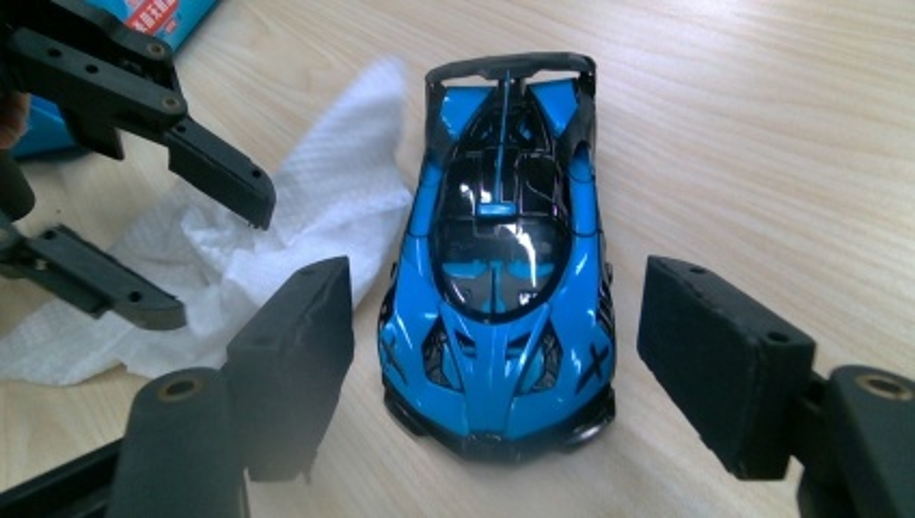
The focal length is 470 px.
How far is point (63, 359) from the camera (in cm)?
17.5
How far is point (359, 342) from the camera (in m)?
0.160
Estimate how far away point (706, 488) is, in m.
0.119
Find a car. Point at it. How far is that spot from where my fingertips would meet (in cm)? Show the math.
Where the fingertips would meet: pixel (493, 285), depth: about 11.2 cm
Car: pixel (497, 329), depth: about 12.9 cm
Forward = object depth - fingertip depth = 12.9 - 11.2 = 1.7 cm
Right of the fingertips: about 0.2 cm
Down from the fingertips: about 1.3 cm
Distance = sqrt(forward^2 + right^2 + down^2) = sqrt(1.7^2 + 0.2^2 + 1.3^2) = 2.1 cm
